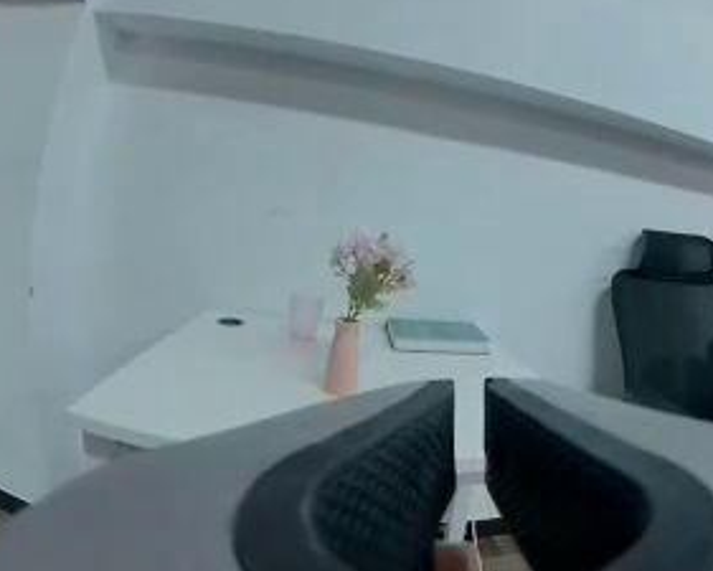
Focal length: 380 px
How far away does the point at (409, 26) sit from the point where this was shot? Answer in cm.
83.1 cm
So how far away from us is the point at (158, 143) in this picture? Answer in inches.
41.1 in
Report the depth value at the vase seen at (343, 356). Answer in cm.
68.5 cm
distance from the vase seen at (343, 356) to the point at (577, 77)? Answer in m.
0.956 m
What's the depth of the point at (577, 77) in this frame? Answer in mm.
844 mm
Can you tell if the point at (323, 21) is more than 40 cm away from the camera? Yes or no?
yes
